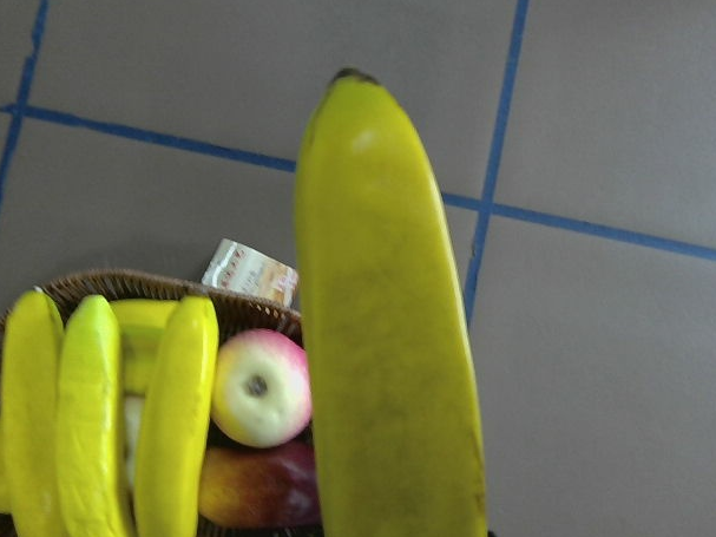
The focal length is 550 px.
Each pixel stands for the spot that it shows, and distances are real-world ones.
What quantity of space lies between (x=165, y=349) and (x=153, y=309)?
62 mm

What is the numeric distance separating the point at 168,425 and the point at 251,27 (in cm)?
33.2

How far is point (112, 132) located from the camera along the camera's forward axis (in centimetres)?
45.8

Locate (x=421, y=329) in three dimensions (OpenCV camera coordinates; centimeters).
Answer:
(1.3, 1.3, 11.5)

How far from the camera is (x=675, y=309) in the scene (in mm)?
467

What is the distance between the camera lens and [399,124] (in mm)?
125

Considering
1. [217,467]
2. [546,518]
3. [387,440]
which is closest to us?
[387,440]

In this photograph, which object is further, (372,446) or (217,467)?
(217,467)

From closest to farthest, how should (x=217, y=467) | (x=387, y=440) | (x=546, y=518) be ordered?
(x=387, y=440), (x=217, y=467), (x=546, y=518)

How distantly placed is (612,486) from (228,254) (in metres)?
0.374

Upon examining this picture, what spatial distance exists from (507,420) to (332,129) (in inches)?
15.40

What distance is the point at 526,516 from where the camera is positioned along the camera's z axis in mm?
453

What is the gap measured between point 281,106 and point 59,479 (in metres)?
0.320

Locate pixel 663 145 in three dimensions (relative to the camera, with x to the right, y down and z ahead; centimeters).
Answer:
(26.6, -10.7, 47.5)

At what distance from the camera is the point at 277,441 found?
0.382 meters

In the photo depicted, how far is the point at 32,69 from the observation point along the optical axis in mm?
459

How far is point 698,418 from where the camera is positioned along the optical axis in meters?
0.462

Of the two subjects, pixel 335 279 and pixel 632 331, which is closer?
pixel 335 279

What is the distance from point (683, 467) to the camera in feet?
1.507

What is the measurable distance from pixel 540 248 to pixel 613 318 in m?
0.085

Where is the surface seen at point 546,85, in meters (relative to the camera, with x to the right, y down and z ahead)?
(0.164, -0.159, 0.474)

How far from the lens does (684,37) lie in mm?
482

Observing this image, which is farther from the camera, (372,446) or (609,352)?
(609,352)
